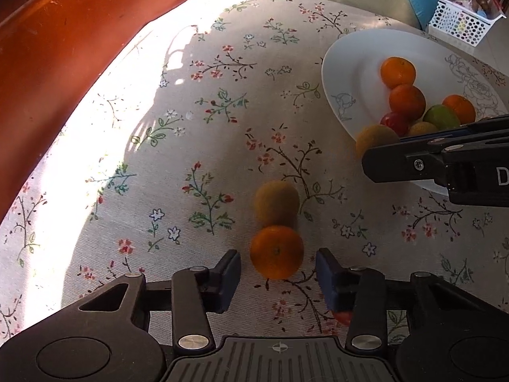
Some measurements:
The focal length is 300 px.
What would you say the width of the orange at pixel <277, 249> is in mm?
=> roughly 29 mm
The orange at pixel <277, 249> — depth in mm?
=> roughly 151 mm
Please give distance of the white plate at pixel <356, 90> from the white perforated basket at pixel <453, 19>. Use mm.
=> roughly 1107 mm
